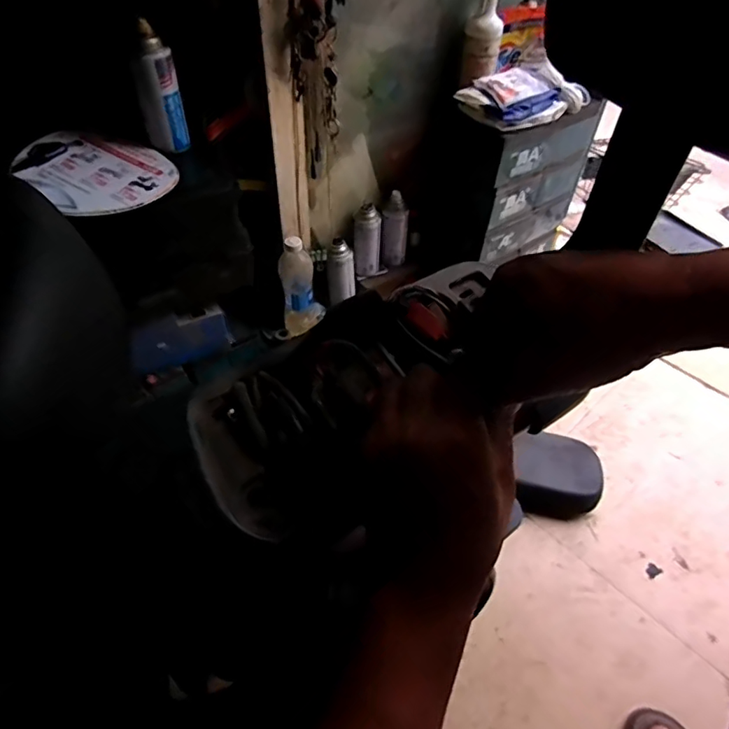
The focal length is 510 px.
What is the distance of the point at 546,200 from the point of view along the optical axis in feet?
3.75

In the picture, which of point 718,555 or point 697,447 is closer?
point 718,555

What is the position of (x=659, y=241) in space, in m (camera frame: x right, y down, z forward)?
(0.966, -0.404, 1.683)

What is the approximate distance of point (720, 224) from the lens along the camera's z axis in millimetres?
1791

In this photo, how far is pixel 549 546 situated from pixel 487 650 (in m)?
0.23

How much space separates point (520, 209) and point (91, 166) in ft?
2.61

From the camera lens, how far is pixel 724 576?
0.90m

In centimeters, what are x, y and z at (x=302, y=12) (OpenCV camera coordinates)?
(-8.8, -50.1, 73.1)

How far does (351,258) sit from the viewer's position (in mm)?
1083

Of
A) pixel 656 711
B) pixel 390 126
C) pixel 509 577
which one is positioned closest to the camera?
pixel 656 711

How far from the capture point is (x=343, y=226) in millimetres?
1066

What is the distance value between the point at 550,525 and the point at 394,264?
2.077 feet

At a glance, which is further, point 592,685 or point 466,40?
point 466,40

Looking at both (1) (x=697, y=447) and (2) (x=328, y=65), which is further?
(1) (x=697, y=447)

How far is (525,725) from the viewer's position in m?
0.73

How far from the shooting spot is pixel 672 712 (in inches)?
29.19

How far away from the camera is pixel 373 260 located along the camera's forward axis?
1.12 metres

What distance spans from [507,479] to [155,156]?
0.75m

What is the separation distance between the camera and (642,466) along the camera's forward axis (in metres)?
1.04

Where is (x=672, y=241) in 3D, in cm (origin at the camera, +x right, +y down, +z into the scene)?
(102.2, -41.0, 170.4)

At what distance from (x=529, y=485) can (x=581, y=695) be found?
1.110ft

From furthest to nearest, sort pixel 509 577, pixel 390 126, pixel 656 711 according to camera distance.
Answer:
pixel 390 126, pixel 509 577, pixel 656 711

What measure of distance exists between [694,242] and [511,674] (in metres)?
1.52
